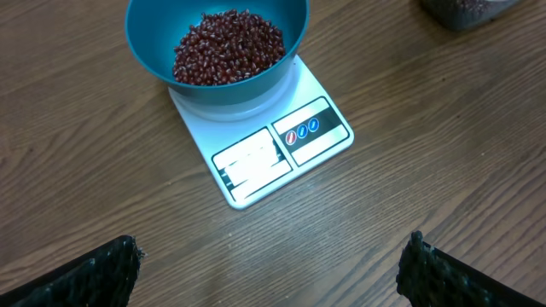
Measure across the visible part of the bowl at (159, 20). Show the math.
Physical span ≈ 14.1 cm
Opposite edges: (132, 52), (296, 52)
Apparent span = 296 - 132 = 164 px
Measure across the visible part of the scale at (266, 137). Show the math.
Physical span ≈ 15.1 cm
Opposite edges: (200, 152), (321, 85)
Apparent span = √((321 - 200)² + (152 - 85)²) = 138 px
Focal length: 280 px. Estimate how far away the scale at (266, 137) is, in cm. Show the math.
Depth = focal length × physical span / apparent span = 280 × 15.1 / 138 = 30.6 cm
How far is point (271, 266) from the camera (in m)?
0.27
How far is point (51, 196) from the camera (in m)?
0.30
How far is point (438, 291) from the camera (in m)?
0.08
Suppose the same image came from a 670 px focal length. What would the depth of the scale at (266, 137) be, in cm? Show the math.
Depth = focal length × physical span / apparent span = 670 × 15.1 / 138 = 73.3 cm
